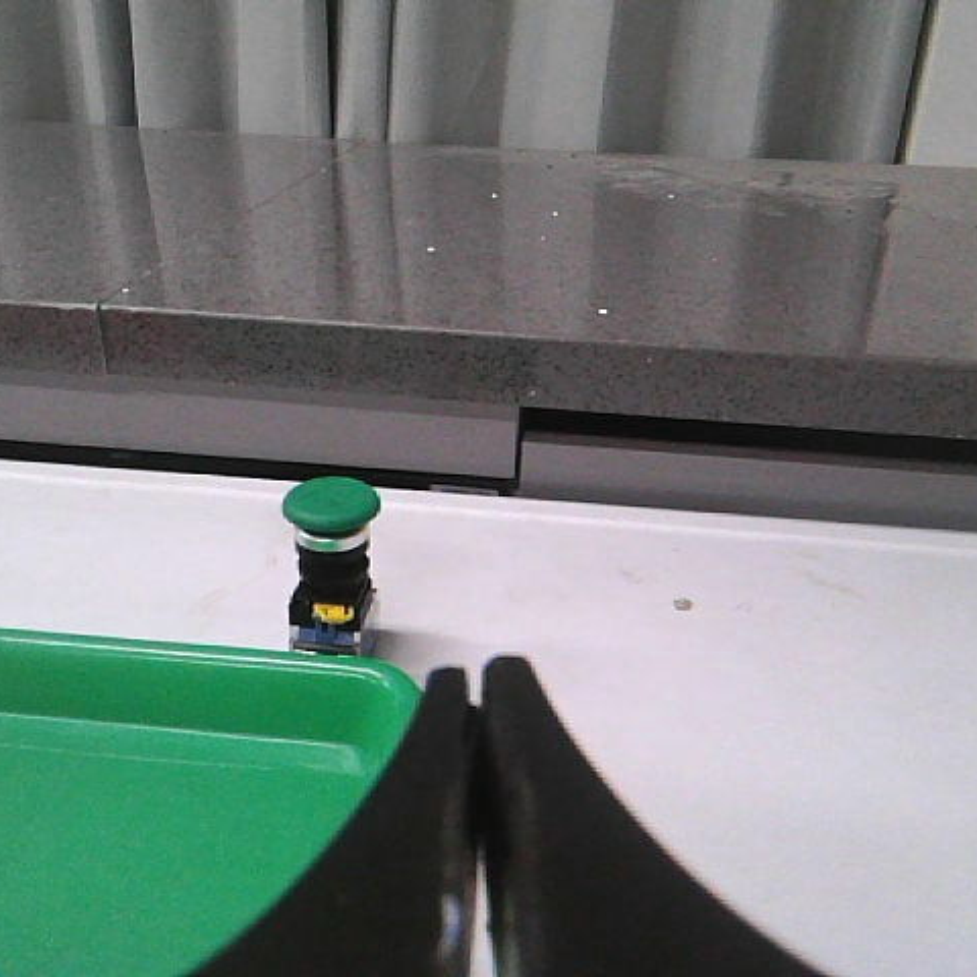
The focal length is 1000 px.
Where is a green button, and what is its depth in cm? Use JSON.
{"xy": [328, 507], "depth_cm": 38.5}
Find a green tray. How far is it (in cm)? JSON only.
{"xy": [53, 802], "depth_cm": 34.7}
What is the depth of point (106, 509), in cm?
53.4
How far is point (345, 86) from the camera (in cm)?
100.7
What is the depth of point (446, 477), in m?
0.571
